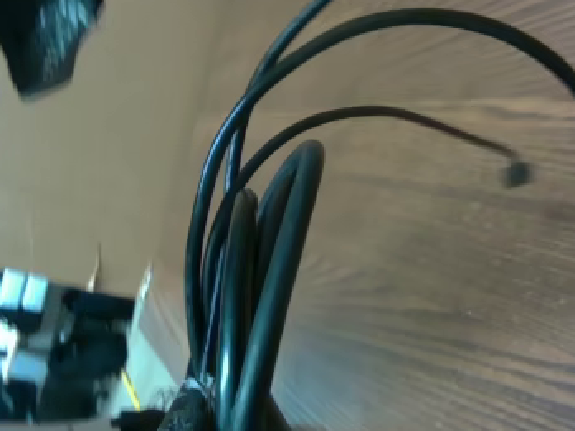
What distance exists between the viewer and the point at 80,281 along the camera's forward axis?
96.7 centimetres

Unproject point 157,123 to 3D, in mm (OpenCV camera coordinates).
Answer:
(-244, -174, 991)

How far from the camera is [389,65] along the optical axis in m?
0.551

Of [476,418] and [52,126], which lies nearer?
[476,418]

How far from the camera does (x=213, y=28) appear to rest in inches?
40.06

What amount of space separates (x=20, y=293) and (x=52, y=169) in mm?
661

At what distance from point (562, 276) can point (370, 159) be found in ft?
0.753

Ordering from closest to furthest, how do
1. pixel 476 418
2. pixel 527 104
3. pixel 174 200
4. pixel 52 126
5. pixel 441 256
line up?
1. pixel 476 418
2. pixel 527 104
3. pixel 441 256
4. pixel 52 126
5. pixel 174 200

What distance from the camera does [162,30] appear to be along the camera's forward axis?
38.16 inches

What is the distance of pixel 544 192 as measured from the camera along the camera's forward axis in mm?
371

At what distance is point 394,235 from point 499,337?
5.40 inches

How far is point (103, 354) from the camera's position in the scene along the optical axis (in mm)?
3499

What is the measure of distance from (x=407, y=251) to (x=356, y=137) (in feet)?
0.509

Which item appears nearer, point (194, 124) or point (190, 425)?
point (190, 425)

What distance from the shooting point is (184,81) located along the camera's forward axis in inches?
39.59

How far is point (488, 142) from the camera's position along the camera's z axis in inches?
16.58

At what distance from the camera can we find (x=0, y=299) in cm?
139.1

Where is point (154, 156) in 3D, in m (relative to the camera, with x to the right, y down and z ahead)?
(-0.252, -0.113, 0.997)

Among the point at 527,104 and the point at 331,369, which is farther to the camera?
the point at 331,369

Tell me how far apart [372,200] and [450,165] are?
91 millimetres

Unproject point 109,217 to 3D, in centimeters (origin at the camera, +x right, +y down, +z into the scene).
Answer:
(-33.1, 0.3, 97.3)

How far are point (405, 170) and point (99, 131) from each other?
0.641 m

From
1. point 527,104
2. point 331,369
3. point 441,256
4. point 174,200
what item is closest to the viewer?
point 527,104
